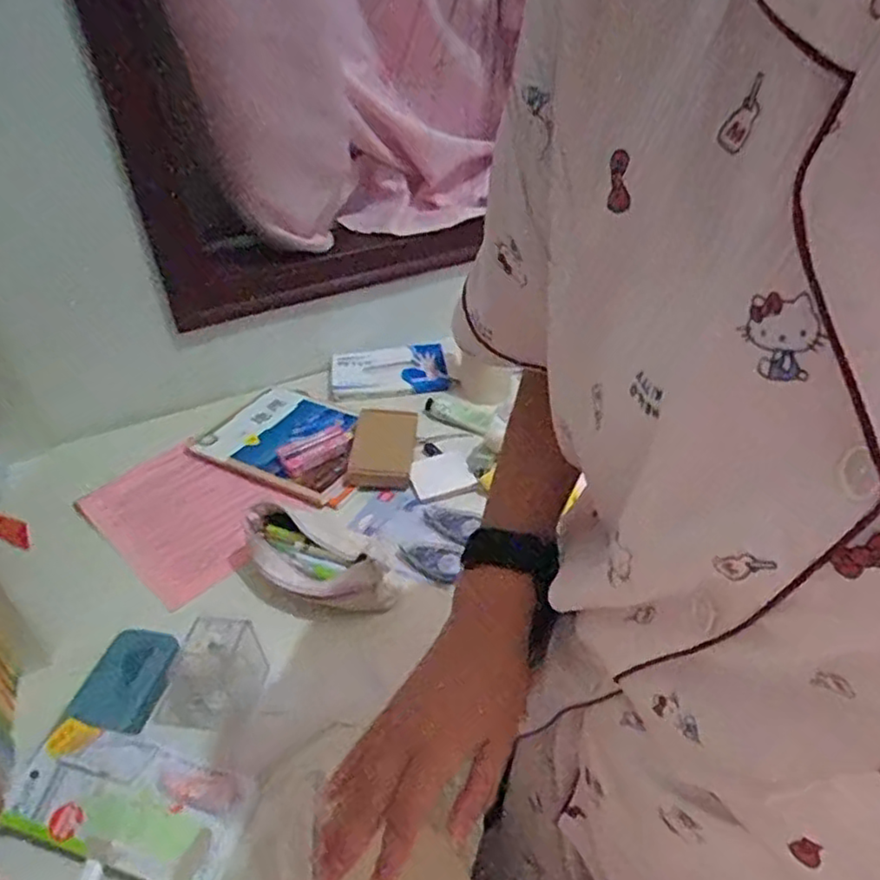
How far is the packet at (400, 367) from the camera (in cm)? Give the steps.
Edges: (329, 378), (453, 365)
Real size: about 20.5 cm
Size in pixels = sqrt((453 - 329)^2 + (378 - 365)^2) = 125 px
Focal length: about 680 px
Distance from the camera = focal length * real size / size in pixels = 680 * 20.5 / 125 = 111.5 cm
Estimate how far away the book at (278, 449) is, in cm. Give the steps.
Edges: (201, 436), (339, 491)
Real size: about 21.5 cm
Size in pixels = sqrt((339 - 201)^2 + (491 - 436)^2) = 149 px
Distance from the camera = focal length * real size / size in pixels = 680 * 21.5 / 149 = 98.1 cm
